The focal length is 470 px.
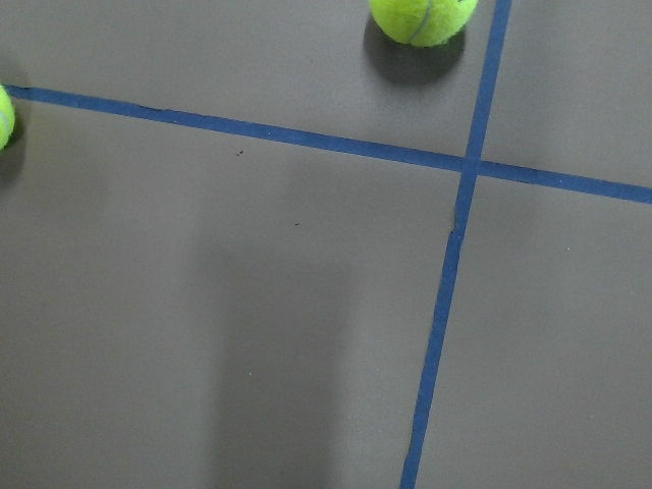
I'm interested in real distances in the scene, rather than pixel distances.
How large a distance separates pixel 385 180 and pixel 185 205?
144mm

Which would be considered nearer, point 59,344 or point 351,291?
point 351,291

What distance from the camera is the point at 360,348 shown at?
0.329 metres

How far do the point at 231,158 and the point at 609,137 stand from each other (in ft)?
0.837

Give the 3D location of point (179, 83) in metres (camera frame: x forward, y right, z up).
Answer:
(0.340, -0.106, 0.115)

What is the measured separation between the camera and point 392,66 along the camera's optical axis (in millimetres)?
323

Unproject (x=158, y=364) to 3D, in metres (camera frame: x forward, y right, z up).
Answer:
(0.345, -0.124, -0.089)

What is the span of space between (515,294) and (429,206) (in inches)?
3.27

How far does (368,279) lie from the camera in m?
0.327

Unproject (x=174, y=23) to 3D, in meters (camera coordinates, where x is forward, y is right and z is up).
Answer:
(0.340, -0.110, 0.158)

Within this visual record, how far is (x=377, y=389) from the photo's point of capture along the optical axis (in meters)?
0.328

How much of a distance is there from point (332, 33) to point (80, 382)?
31.4 centimetres

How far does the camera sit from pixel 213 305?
340mm

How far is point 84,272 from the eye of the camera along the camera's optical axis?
1.149 feet

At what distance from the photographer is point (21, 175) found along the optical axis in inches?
13.96

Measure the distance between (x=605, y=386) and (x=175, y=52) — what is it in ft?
1.233

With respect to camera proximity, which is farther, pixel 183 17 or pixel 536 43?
pixel 183 17

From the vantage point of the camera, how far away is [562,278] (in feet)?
1.027

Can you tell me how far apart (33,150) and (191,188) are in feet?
0.418

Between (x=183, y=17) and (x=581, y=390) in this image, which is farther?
(x=183, y=17)

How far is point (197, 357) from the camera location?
342mm
